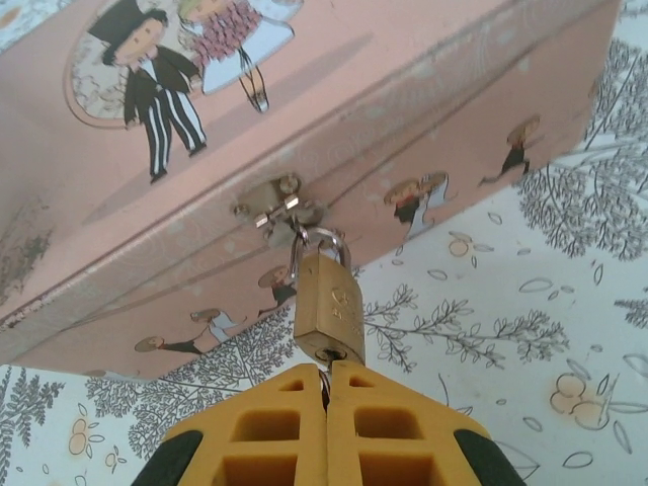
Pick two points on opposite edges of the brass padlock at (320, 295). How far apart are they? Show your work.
True span ≈ 1.7 cm
Endpoints: (297, 297), (361, 294)
Span in pixels = √((361 − 297)² + (297 − 294)²) = 64 px
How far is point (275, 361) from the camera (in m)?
0.175
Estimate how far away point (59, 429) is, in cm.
20.4
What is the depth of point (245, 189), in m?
0.112
